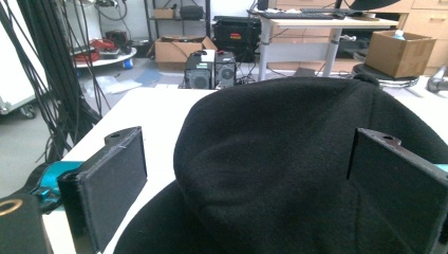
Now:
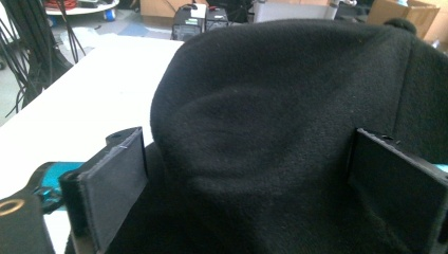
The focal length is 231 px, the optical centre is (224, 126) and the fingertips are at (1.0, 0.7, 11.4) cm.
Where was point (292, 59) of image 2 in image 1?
[281, 111]
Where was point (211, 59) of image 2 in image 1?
[218, 116]
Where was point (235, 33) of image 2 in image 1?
[235, 94]
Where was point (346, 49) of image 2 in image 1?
[324, 99]
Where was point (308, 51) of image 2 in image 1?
[293, 103]
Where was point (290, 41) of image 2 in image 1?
[278, 97]
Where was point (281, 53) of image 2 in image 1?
[272, 107]
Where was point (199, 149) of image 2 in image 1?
[210, 186]
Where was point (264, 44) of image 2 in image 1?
[258, 102]
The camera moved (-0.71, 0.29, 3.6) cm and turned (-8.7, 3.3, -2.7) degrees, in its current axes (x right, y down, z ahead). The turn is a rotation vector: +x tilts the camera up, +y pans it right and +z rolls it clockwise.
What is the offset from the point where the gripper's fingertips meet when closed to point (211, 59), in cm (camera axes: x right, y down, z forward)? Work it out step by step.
In image 1: (218, 116)
Lens distortion: small
Corrected for the turn = (218, 116) rotated by (8.7, -3.3, 2.7) degrees = (206, 80)
Parallax in y = 80 - 59 = 21 px
Pixels from centre = 80 - 126 = -46 px
Depth = (focal length * move down - pixels from centre * move ahead) / parallax = (231 * 0.29 - (-46) * 3.6) / 21 = (66.99 - (-165.6)) / 21 = 232.59 / 21 = 11.1 cm
Right of the camera = (x - centre x) * depth / focal length = (211 - 224) * 11.1 / 231 = -0.6 cm
Down from the camera = (y - centre y) * depth / focal length = (59 - 126) * 11.1 / 231 = -3.2 cm
Offset = (right, down, depth) - fingertips = (-0.6, -3.2, 11.1) - (1.0, 0.7, 11.4) = (-1.6, -3.9, -0.3) cm
Would closing now pinch that exact spot? no
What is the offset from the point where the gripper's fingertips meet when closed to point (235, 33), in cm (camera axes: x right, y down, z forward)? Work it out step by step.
In image 1: (235, 94)
Lens distortion: small
Corrected for the turn = (235, 94) rotated by (8.7, -3.3, 2.7) degrees = (224, 58)
Parallax in y = 58 - 33 = 25 px
Pixels from centre = 58 - 126 = -68 px
Depth = (focal length * move down - pixels from centre * move ahead) / parallax = (231 * 0.29 - (-68) * 3.6) / 25 = (66.99 - (-244.8)) / 25 = 311.79 / 25 = 12.5 cm
Right of the camera = (x - centre x) * depth / focal length = (235 - 224) * 12.5 / 231 = 0.6 cm
Down from the camera = (y - centre y) * depth / focal length = (33 - 126) * 12.5 / 231 = -5.0 cm
Offset = (right, down, depth) - fingertips = (0.6, -5.0, 12.5) - (1.0, 0.7, 11.4) = (-0.4, -5.7, 1.1) cm
Would closing now pinch that exact spot? no
